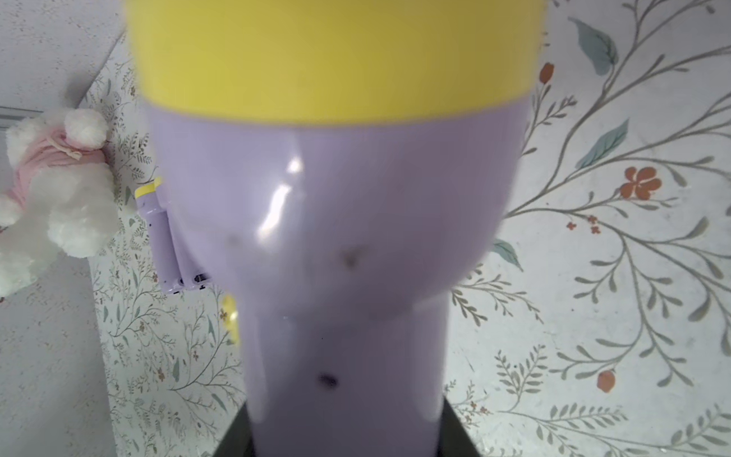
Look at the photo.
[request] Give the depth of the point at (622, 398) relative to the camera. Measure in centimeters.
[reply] 20.2 cm.
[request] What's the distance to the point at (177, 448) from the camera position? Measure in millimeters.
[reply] 513 mm.
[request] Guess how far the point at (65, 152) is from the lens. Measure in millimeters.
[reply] 527 mm.
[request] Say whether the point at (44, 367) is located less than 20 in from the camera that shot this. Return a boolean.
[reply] False
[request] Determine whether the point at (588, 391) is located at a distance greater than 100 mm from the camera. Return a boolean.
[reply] True
